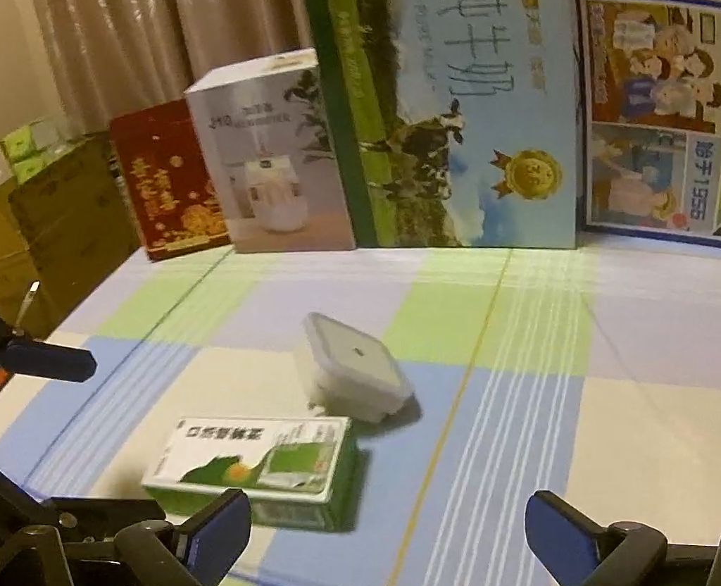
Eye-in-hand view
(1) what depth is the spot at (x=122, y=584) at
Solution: About 76 millimetres
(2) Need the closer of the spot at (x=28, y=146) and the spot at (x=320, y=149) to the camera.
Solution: The spot at (x=320, y=149)
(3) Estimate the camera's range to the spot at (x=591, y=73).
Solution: About 375 millimetres
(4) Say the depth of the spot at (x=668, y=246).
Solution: About 413 millimetres
